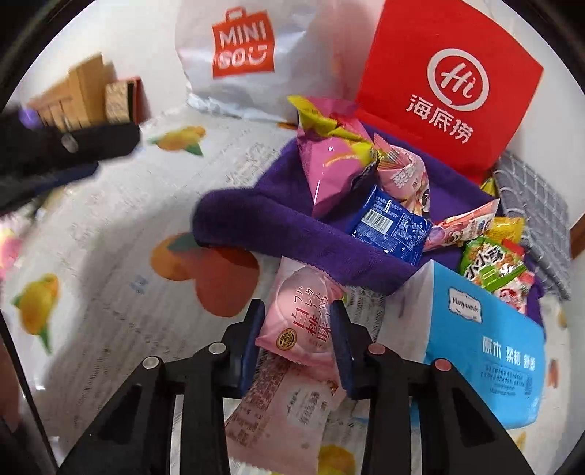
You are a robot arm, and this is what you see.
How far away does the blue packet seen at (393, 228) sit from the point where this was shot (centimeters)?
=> 15.3 centimeters.
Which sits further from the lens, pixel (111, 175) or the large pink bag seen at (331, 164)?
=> Pixel (111, 175).
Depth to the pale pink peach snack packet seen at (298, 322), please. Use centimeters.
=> 10.0 centimeters.
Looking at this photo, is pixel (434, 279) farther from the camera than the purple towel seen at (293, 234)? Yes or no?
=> No.
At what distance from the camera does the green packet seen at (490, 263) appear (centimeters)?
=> 13.9 centimeters.
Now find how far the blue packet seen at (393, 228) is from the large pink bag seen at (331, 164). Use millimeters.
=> 64 millimeters.
